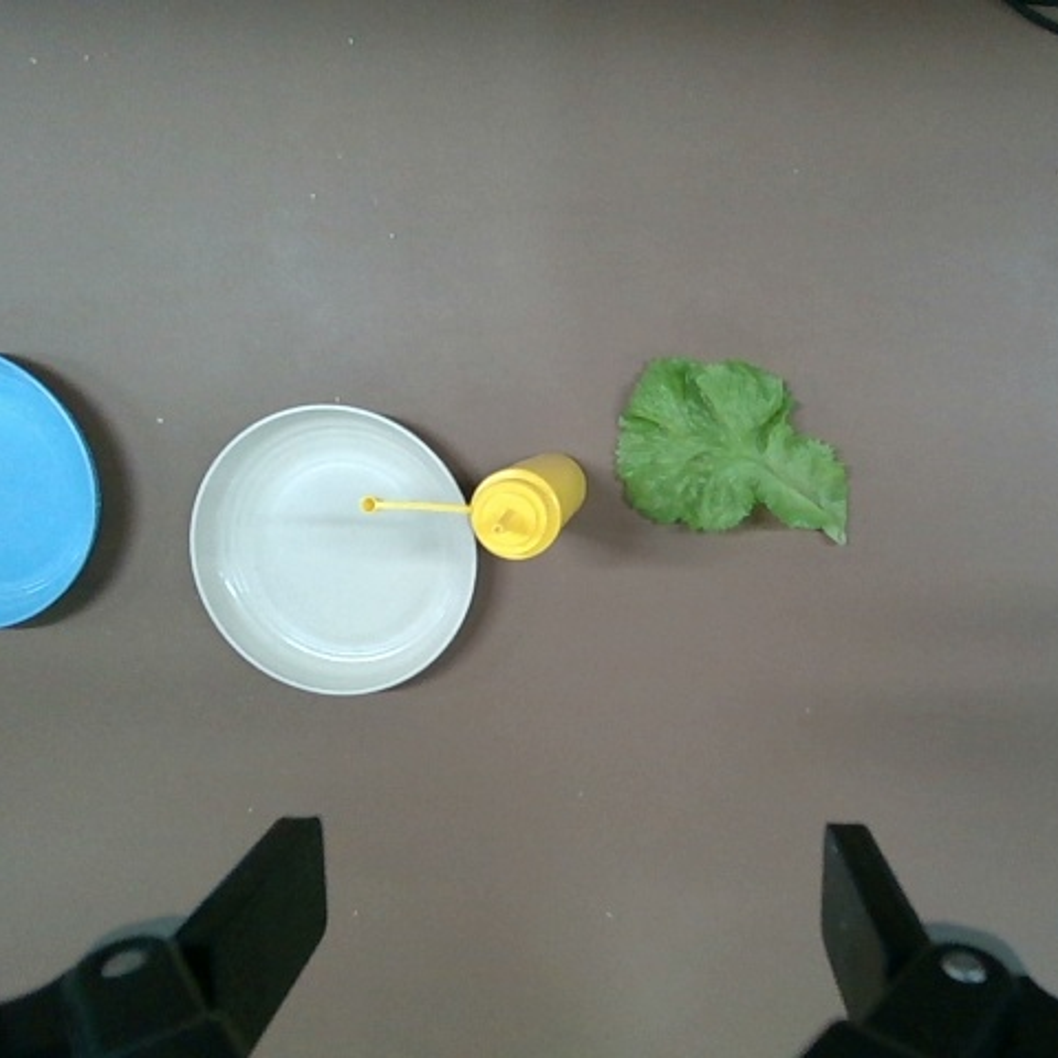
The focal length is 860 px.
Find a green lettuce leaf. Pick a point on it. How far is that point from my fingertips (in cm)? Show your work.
Where the fingertips would meet: pixel (581, 843), depth: about 16.4 cm
Green lettuce leaf: pixel (713, 450), depth: about 55.8 cm
Ahead = object depth - fingertip depth = 55.8 - 16.4 = 39.4 cm
Right of the fingertips: about 6.0 cm
Down from the fingertips: about -11.3 cm
Distance = sqrt(ahead^2 + right^2 + down^2) = sqrt(39.4^2 + 6.0^2 + (-11.3)^2) = 41.4 cm
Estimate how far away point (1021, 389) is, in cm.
55.5
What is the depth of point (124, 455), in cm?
59.4
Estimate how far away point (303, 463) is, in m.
0.580
